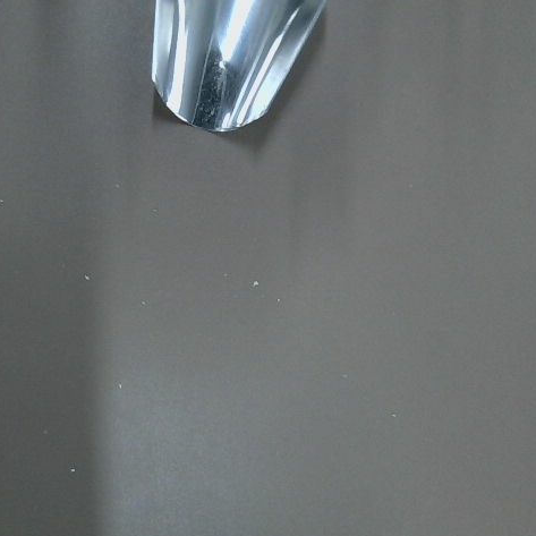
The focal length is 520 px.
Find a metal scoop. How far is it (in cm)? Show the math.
Location: (223, 53)
Edges: (153, 65), (291, 65)
Span in pixels = 291 - 153 = 138 px
Actual span: about 7.8 cm
Distance = focal length * actual span / span in pixels = 520 * 7.8 / 138 = 29.4 cm
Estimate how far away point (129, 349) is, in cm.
32.4
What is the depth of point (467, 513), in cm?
33.8
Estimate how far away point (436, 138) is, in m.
0.325
